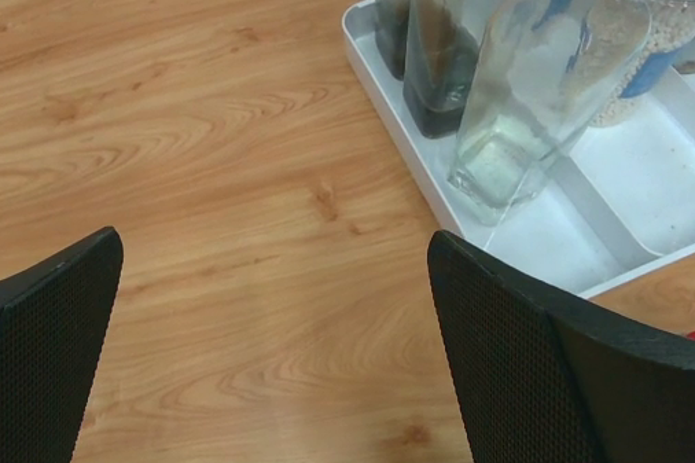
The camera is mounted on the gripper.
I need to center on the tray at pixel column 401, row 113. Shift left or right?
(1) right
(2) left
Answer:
1
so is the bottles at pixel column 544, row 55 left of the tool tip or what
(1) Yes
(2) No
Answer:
2
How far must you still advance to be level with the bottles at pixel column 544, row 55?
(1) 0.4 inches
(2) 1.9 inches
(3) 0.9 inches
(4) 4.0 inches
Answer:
4
